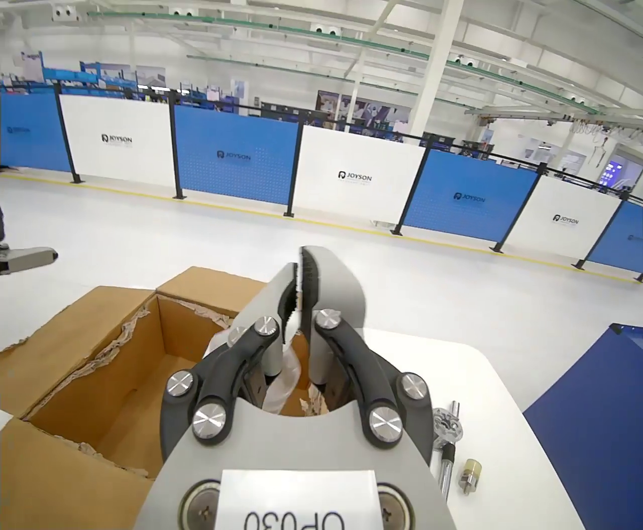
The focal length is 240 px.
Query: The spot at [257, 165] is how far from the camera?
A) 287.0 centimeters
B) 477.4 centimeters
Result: A
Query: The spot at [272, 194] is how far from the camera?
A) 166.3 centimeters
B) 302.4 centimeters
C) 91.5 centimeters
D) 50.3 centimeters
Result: B
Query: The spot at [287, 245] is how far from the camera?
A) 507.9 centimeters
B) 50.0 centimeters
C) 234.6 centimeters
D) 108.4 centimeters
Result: C
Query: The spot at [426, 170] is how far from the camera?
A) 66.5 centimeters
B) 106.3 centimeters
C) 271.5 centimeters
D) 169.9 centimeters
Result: C
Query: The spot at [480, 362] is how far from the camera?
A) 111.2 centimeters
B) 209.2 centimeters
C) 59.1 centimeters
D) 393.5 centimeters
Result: C
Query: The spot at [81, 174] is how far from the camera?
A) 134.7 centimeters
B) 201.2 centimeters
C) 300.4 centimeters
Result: C
